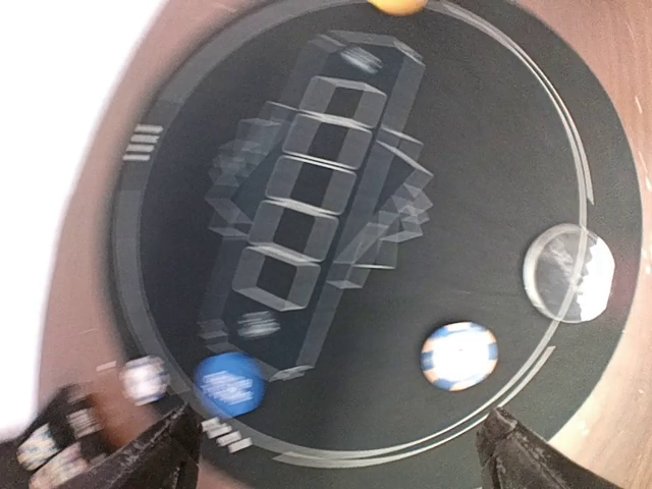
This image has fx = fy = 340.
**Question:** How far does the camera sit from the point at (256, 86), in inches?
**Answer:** The camera is 10.9 in from the point at (256, 86).

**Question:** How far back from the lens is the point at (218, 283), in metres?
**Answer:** That's 0.258 m.

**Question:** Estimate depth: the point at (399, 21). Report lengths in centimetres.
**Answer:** Somewhere near 24.4 cm.

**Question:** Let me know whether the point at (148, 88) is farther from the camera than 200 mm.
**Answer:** yes

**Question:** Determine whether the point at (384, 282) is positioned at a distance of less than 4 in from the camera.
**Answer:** no

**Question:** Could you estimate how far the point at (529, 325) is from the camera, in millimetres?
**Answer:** Maybe 190 mm.

